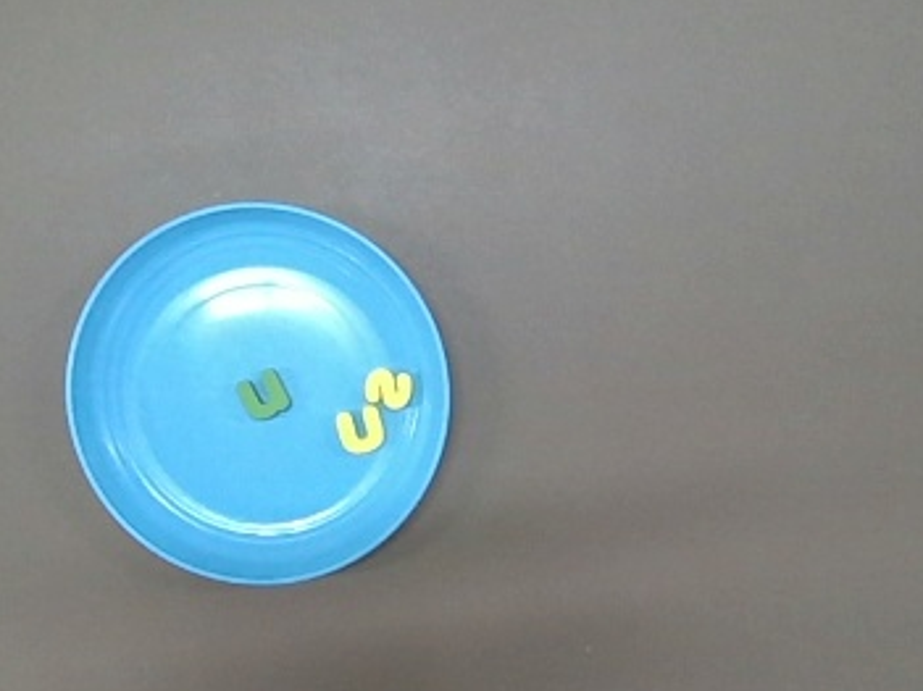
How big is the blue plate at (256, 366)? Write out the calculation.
True span ≈ 19.7 cm
Edge pixels: (67, 392), (448, 392)
Span in the image = 448 − 67 = 381 px
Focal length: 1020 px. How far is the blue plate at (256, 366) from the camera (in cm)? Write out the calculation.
Depth = focal length × true span / span in the image = 1020 × 19.7 / 381 = 52.7 cm
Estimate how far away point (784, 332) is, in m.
0.546
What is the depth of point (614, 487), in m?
0.557
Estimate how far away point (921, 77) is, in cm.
52.7
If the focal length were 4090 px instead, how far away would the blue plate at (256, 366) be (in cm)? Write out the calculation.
Depth = focal length × true span / span in the image = 4090 × 19.7 / 381 = 211.5 cm
